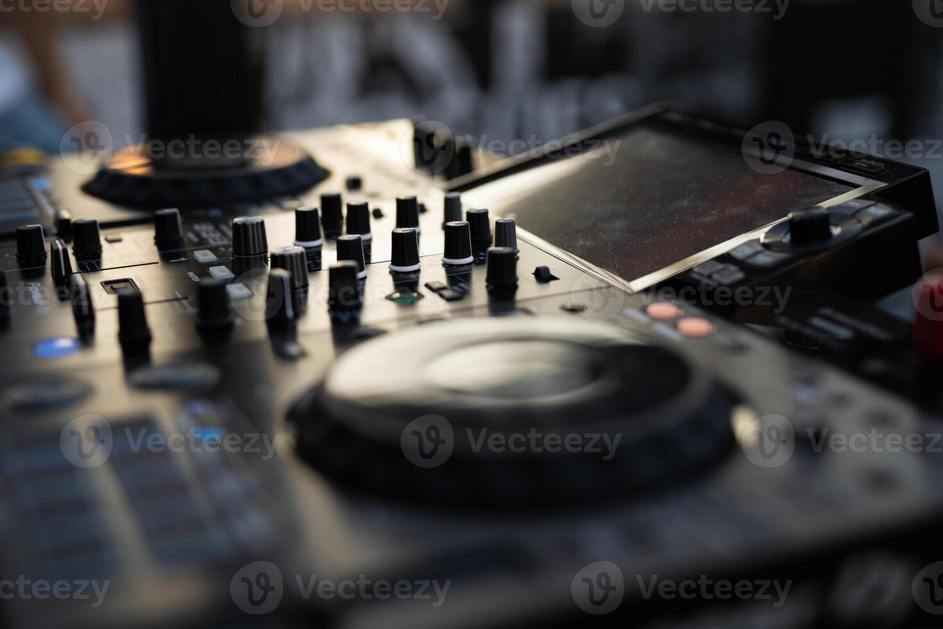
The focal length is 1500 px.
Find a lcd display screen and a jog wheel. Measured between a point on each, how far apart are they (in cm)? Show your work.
Lcd display screen: at (649, 200), depth ≈ 71.6 cm
Jog wheel: at (510, 412), depth ≈ 48.0 cm
Difference across the image ≈ 11.2 cm
Depth difference = 71.6 - 48.0 = 23.6 cm
Distance = √(difference across the image² + depth difference²) = √(11.2² + 23.6²) = 26.1 cm
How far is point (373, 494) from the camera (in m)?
0.47
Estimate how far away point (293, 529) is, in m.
0.46
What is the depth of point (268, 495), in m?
0.48
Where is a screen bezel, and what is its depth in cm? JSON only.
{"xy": [681, 129], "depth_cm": 78.5}
